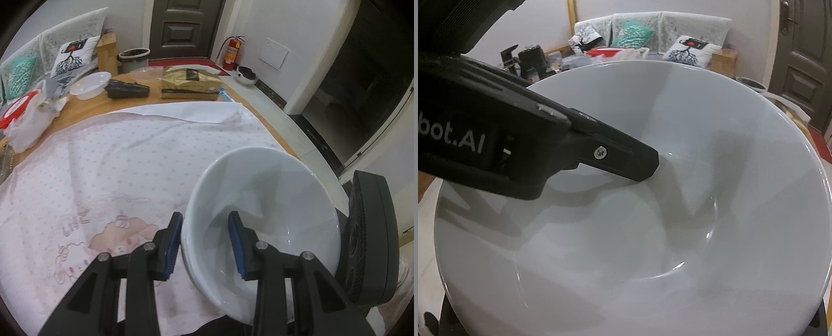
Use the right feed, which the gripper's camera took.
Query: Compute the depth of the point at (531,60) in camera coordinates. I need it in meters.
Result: about 0.627 meters
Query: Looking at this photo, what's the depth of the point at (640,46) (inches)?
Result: about 54.5 inches
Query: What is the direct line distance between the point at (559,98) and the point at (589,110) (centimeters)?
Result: about 1.8 centimeters
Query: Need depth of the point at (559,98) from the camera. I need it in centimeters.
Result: about 8.1 centimeters
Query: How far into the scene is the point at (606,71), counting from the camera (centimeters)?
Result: about 8.2 centimeters
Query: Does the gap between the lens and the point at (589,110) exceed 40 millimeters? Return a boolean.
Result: true
